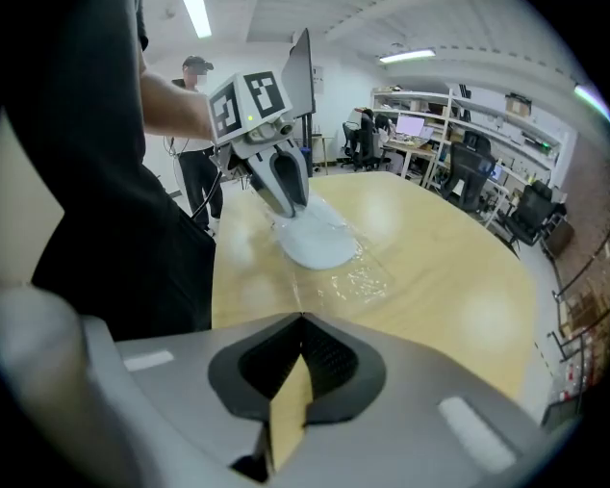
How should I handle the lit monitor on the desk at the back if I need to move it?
Hold its edges, not the screen

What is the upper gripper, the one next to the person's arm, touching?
A flat white item with clear plastic

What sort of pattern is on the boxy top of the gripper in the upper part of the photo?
It has blocky black-and-white square codes on its faces.

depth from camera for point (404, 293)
14.7 cm

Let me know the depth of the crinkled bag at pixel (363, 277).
16.4 cm

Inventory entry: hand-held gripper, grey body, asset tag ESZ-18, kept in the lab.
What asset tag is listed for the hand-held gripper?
ESZ-18

